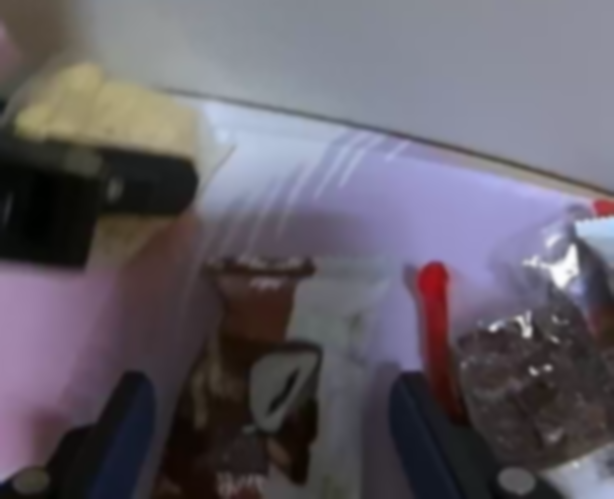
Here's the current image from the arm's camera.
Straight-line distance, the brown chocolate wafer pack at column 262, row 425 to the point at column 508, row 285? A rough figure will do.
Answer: Looks like 3 inches.
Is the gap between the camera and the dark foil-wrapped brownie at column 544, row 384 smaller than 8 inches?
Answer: Yes
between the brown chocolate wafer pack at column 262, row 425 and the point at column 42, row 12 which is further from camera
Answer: The point at column 42, row 12 is farther.
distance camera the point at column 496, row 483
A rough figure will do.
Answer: 3 inches, roughly.
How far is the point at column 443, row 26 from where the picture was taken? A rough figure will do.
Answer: 5 inches, roughly.
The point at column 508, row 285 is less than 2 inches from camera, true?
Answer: No
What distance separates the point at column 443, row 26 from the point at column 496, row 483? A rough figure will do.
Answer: Estimated: 4 inches.
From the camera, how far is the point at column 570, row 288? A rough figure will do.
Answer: 5 inches or so.
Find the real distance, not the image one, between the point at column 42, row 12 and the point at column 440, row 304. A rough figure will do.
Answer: ~7 inches
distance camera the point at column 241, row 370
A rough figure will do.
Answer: It's roughly 5 inches from the lens.
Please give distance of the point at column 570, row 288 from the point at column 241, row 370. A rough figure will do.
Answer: Straight line: 4 inches.
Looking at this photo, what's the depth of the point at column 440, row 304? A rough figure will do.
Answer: The camera is 5 inches from the point at column 440, row 304.
